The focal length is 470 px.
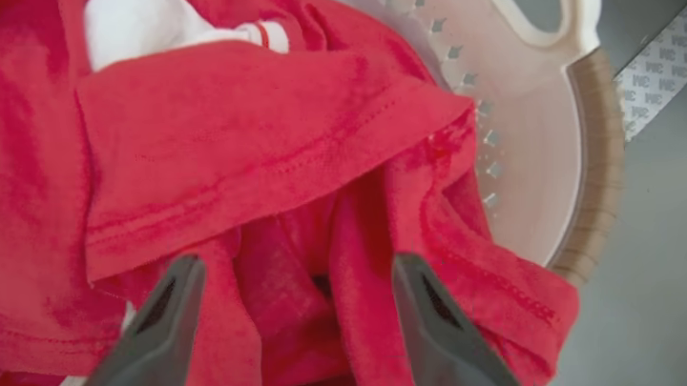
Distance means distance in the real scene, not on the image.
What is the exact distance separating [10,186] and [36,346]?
5.9cm

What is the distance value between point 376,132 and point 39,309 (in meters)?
0.131

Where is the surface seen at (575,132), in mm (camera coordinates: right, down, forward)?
(72, -18, 154)

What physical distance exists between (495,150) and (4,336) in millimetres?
196

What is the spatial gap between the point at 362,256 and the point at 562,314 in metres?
0.058

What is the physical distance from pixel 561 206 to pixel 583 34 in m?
0.051

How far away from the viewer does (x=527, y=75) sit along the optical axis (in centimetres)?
16.6

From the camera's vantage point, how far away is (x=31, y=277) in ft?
0.489

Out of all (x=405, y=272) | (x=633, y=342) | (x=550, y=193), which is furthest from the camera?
(x=633, y=342)

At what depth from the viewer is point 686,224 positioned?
0.365 m

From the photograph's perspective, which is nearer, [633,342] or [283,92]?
[283,92]

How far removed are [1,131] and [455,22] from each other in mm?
167

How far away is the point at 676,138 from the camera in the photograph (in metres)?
0.363

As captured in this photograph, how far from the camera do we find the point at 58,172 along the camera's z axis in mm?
151

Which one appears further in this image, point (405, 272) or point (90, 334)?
point (90, 334)

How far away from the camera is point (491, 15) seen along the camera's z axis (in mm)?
168

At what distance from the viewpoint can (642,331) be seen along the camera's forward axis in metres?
0.347

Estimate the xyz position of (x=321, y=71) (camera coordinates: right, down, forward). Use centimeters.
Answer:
(-0.7, -3.6, 14.3)

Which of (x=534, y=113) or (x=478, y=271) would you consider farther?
(x=534, y=113)

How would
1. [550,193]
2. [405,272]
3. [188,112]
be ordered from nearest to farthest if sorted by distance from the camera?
[405,272], [188,112], [550,193]

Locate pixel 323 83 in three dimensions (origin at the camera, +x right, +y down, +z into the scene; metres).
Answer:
(-0.006, -0.032, 0.141)

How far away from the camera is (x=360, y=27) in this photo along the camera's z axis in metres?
0.187

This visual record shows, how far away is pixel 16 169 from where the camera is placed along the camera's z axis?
149mm
